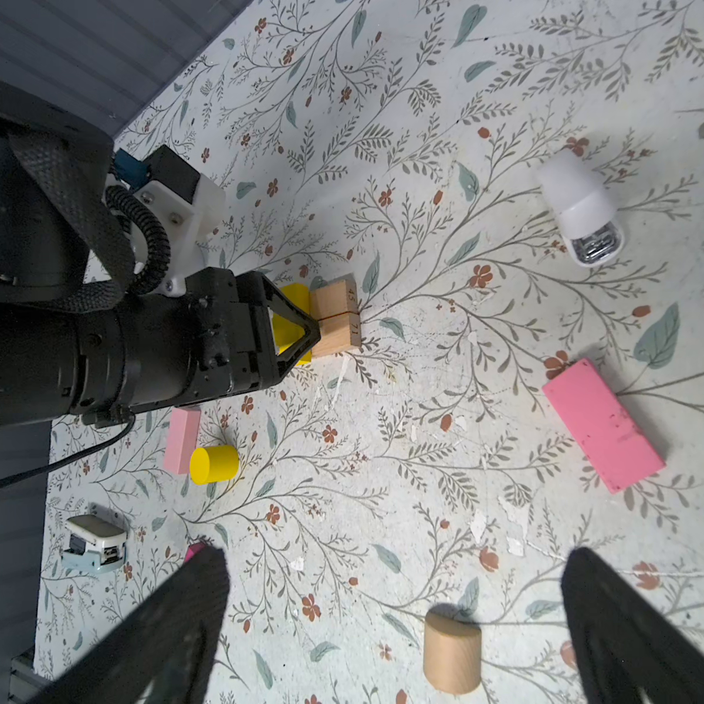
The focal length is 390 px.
Operator: How far would the fingers have to move in a straight line to touch the tan cylinder @ (453, 641)?
Robot: approximately 18 centimetres
Operator: Is the pink bar @ (625, 460) less than 30 centimetres from where the fingers end? (Y/N)
Robot: Y
